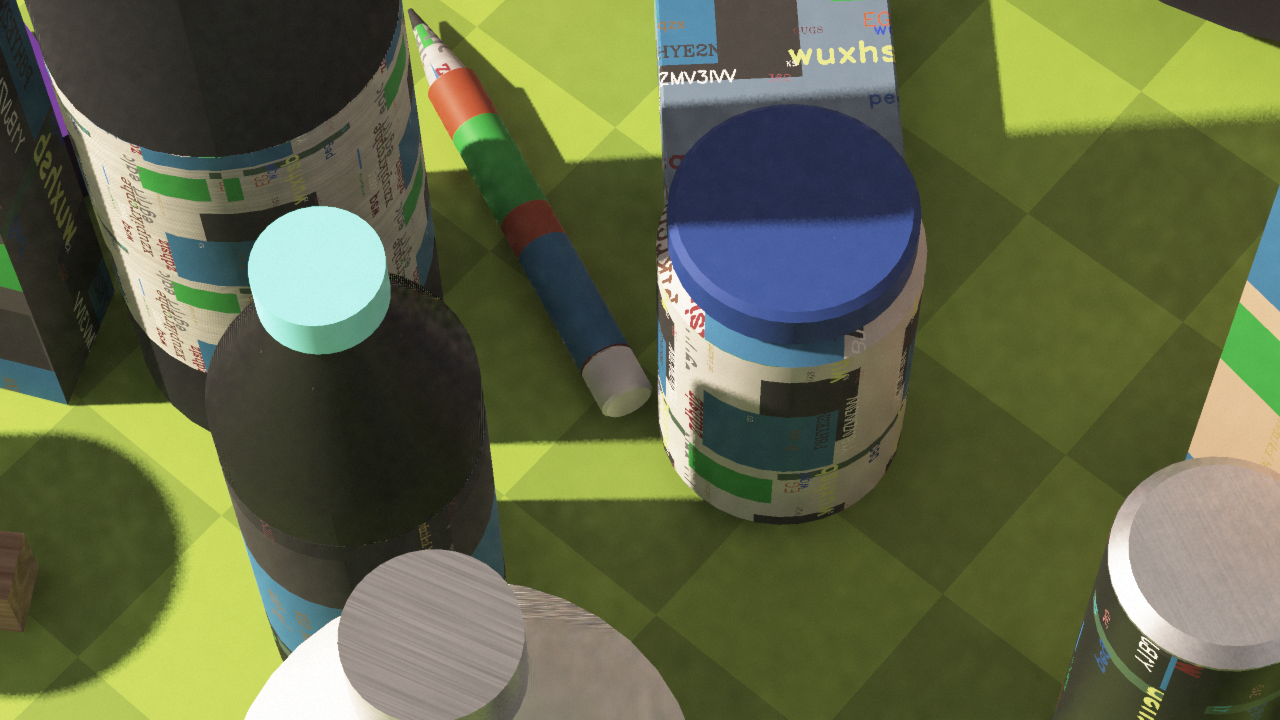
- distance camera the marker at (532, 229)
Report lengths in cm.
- 85.5 centimeters
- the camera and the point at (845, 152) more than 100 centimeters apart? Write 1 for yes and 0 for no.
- 0
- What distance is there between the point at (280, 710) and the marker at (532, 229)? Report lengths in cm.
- 33.8 centimeters
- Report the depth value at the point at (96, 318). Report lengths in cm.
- 85.4 centimeters
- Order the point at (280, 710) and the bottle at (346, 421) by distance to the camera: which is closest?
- The point at (280, 710)
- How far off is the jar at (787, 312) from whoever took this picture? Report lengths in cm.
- 72.4 centimeters
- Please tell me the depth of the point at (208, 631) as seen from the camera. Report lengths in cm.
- 81.5 centimeters
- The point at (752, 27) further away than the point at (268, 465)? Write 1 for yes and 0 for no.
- 1
